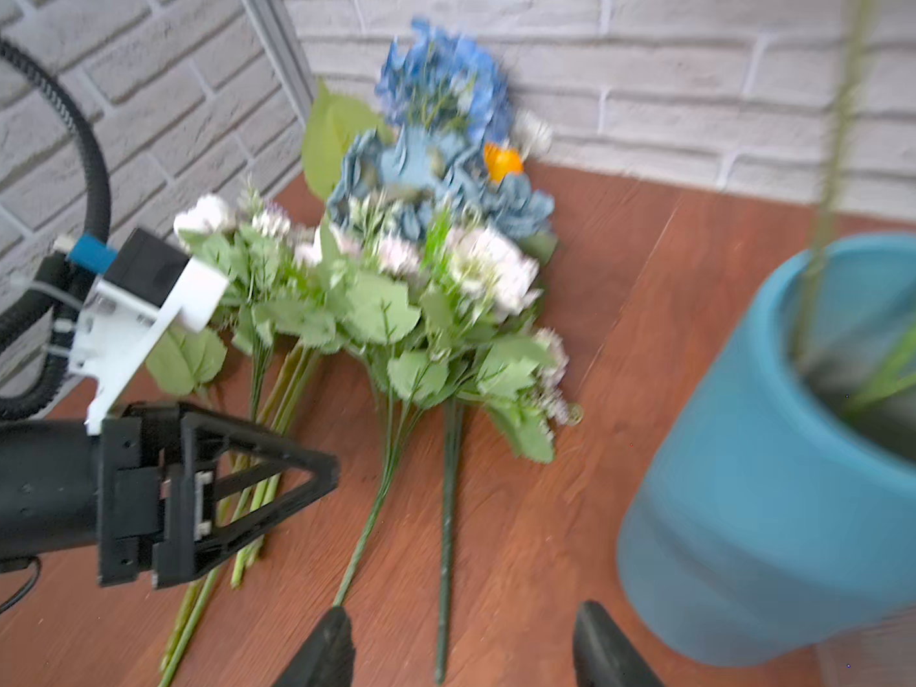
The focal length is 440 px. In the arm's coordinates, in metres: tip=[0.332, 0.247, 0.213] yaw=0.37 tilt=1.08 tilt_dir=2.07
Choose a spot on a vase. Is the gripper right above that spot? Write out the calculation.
Vase: pixel (809, 471)
Going straight down, the gripper lands at: (541, 671)
Offset right in the image ~ 0.080 m
Offset up in the image ~ 0.027 m
Image right, in the arm's axes = (cos(yaw), sin(yaw)) = (cos(0.37), sin(0.37)) = (0.932, 0.362)
Image up, in the arm's axes = (-sin(yaw), cos(yaw)) = (-0.362, 0.932)
Move = offset right * image right + offset up * image up = 0.080 * (0.932, 0.362) + 0.027 * (-0.362, 0.932) = (0.065, 0.054) m
Goal = tip + move = (0.332, 0.247) + (0.065, 0.054) = (0.397, 0.301) m
Distance to move = sqrt(0.065**2 + 0.054**2) = 0.085 m
Lined up (within 0.02 m)? 0.085 >= 0.02, so no
